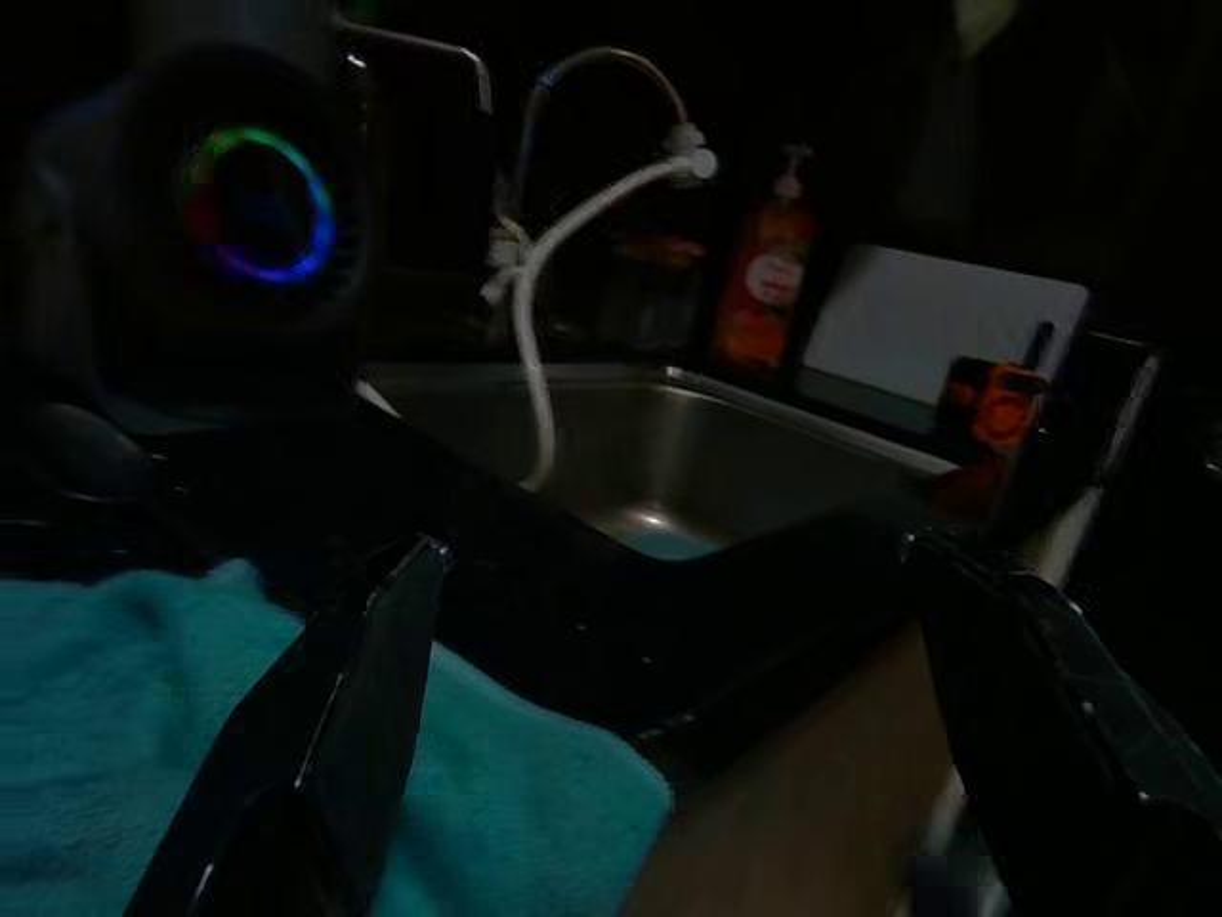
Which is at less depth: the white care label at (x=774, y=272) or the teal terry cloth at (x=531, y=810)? The teal terry cloth is nearer the lens.
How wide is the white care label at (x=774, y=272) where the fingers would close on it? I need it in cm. Close to 6.7 centimetres.
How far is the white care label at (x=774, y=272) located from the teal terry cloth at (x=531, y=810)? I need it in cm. Just about 83.7 centimetres.
